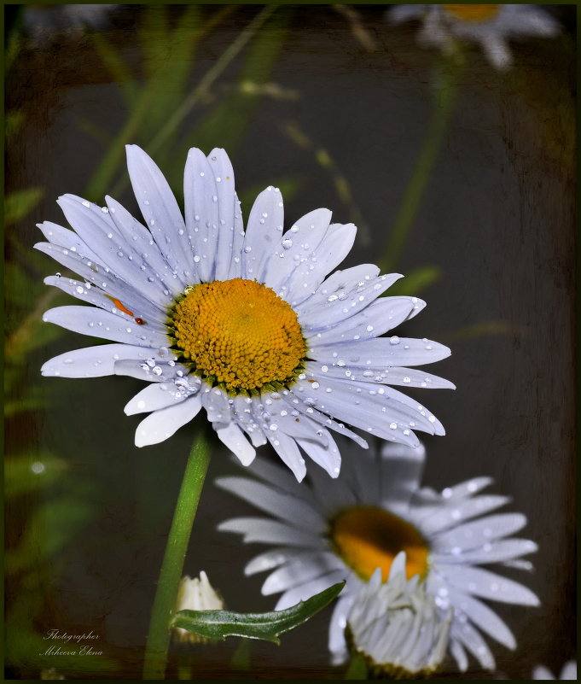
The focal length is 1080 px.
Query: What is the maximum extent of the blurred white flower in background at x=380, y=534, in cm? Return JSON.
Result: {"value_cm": 4.3}
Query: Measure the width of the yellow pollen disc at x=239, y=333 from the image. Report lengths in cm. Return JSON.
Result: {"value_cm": 1.6}
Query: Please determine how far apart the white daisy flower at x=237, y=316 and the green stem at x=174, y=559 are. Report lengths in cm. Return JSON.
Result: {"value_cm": 3.1}
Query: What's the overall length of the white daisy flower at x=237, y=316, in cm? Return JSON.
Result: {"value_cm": 5.4}
